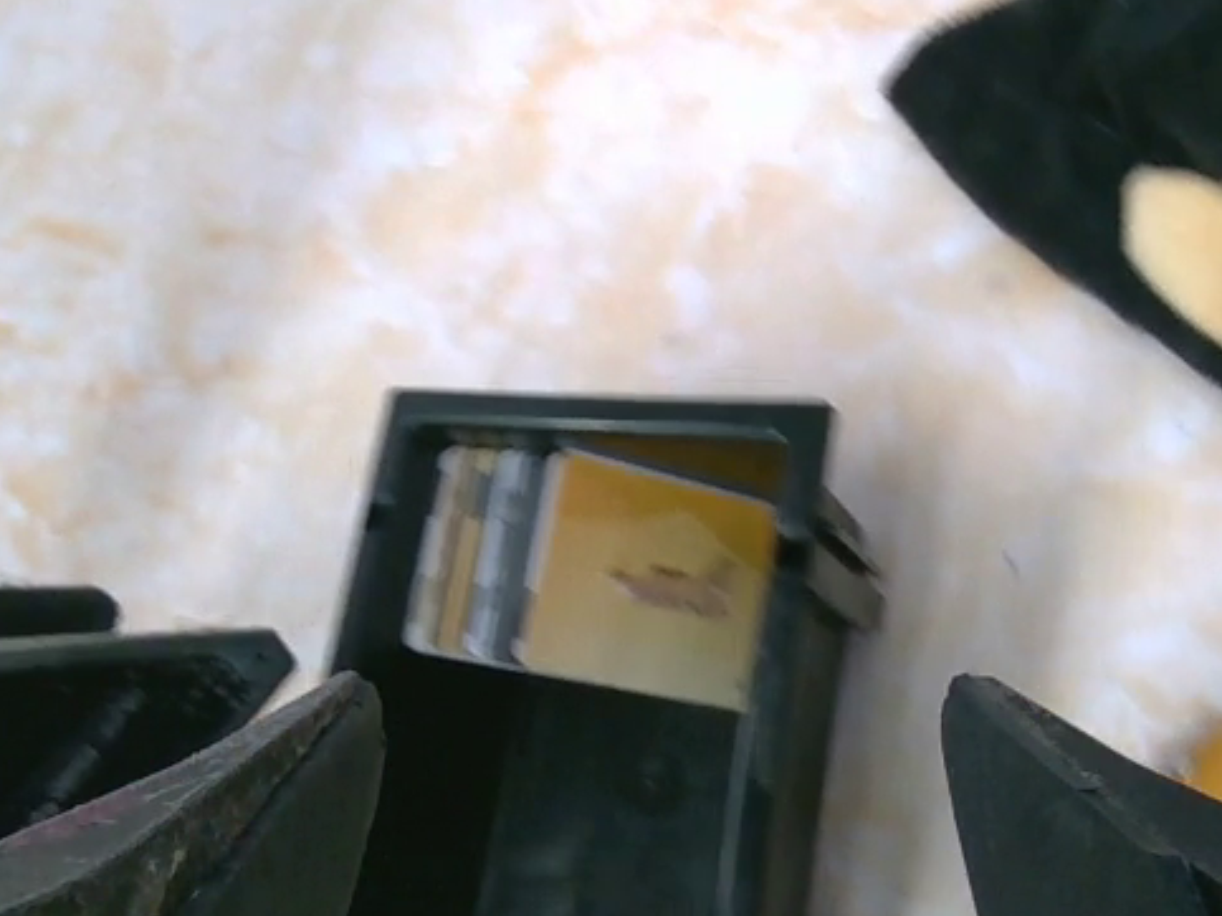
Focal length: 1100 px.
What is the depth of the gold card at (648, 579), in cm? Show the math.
Physical size ≈ 5.5 cm
Edge pixels: (626, 690), (669, 476)
Apparent size = √((669 - 626)² + (690 - 476)²) = 218 px
Depth = focal length · physical size / apparent size = 1100 · 5.5 / 218 = 27.8 cm
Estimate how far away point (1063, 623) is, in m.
0.285
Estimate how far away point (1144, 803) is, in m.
0.097
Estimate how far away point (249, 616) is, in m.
0.385
